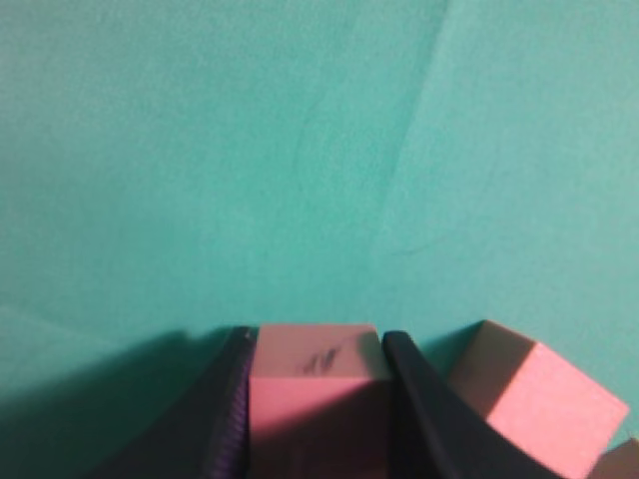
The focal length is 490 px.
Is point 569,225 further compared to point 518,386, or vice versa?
point 569,225

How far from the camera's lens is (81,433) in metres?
0.144

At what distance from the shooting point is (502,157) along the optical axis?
154 millimetres

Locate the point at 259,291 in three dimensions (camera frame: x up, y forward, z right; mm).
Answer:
(-21, 148, -19)

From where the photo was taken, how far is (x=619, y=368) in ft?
0.519

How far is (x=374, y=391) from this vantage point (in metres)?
0.096

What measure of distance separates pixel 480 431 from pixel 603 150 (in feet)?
0.386

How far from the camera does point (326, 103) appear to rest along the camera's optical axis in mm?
149

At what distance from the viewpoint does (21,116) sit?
0.142 metres

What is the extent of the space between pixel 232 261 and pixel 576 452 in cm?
10.4

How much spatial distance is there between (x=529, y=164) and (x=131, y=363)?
5.33 inches

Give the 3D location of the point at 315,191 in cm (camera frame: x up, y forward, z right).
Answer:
(0.9, 14.9, -0.2)

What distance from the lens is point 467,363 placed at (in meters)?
0.147

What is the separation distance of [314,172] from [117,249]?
0.204 ft

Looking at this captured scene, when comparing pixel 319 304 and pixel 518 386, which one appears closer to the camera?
pixel 518 386

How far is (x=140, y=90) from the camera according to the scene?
0.145 metres

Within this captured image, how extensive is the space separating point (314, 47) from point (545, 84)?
2.92 inches

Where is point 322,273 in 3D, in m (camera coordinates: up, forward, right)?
(-0.016, 0.149, 0.000)

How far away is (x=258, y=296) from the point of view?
5.82 inches

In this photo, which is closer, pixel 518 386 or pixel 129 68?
pixel 518 386

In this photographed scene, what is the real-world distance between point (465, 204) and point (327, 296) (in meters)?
0.052
